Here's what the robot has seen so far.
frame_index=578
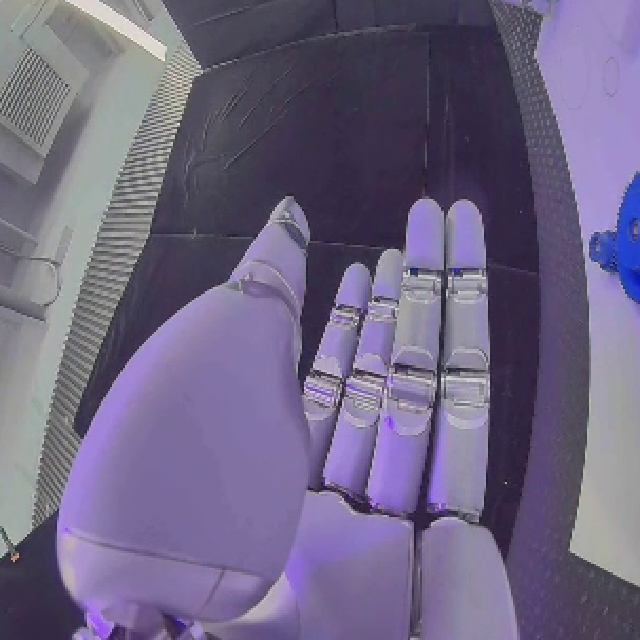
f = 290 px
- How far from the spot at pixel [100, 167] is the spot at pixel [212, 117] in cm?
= 85
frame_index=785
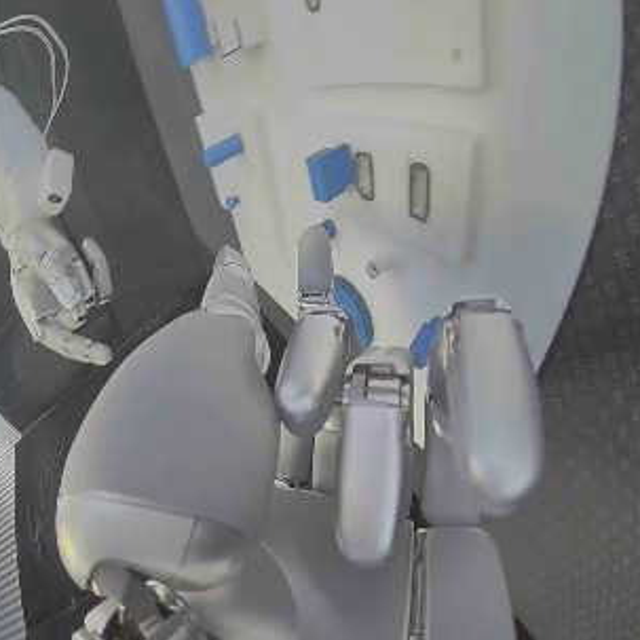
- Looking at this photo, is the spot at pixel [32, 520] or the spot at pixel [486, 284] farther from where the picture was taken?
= spot at pixel [32, 520]
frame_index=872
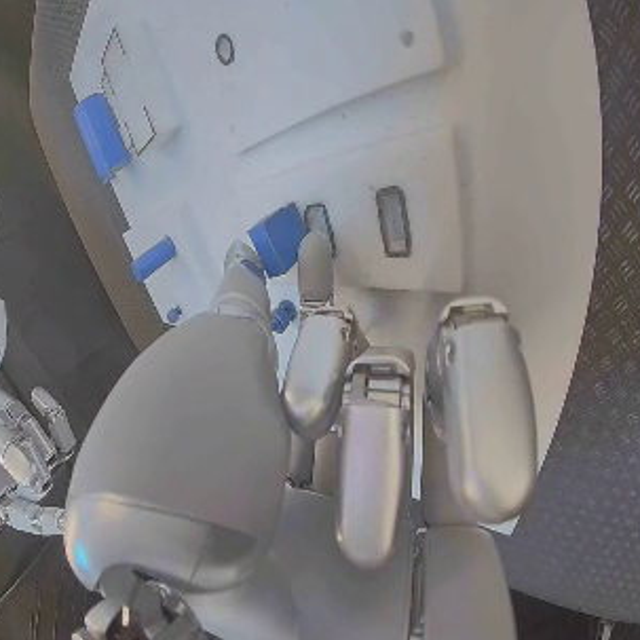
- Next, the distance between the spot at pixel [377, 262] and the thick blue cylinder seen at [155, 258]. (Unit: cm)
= 17
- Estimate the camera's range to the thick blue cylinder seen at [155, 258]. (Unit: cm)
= 19
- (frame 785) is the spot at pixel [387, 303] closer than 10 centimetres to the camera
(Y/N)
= N
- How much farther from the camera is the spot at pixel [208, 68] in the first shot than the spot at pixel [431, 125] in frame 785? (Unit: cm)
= 103
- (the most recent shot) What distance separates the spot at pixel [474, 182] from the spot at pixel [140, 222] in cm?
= 27
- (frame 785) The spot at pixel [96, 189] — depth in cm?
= 81
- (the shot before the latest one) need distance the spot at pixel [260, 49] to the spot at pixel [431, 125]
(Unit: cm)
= 14
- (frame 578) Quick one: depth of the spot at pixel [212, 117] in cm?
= 104
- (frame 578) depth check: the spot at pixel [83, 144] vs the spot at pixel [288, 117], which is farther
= spot at pixel [83, 144]
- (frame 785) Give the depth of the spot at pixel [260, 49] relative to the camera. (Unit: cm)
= 17
